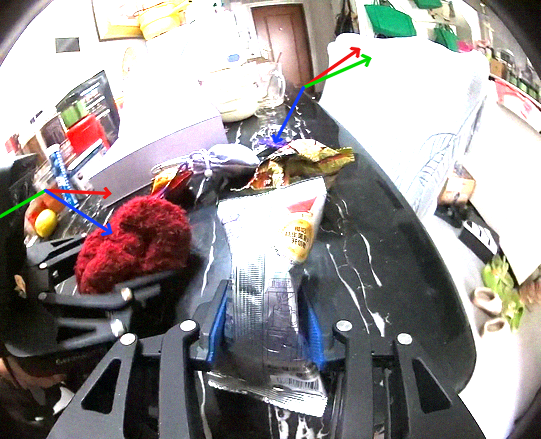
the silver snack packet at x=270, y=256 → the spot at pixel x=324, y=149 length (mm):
100
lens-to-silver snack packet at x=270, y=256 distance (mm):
84
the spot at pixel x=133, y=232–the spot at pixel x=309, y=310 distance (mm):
120
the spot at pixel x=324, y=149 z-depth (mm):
141
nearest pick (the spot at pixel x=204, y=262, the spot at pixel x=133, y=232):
spot at pixel x=133, y=232
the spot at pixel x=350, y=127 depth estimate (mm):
420
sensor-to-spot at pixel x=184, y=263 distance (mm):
149
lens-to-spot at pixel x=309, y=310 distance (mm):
82
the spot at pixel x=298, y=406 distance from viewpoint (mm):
76
